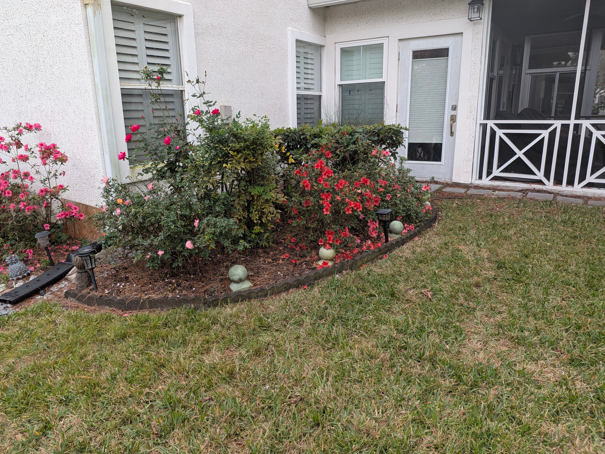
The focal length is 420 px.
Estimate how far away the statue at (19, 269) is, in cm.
349.4
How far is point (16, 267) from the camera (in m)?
3.419
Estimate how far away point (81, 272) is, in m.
3.186
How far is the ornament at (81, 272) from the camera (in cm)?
324.6
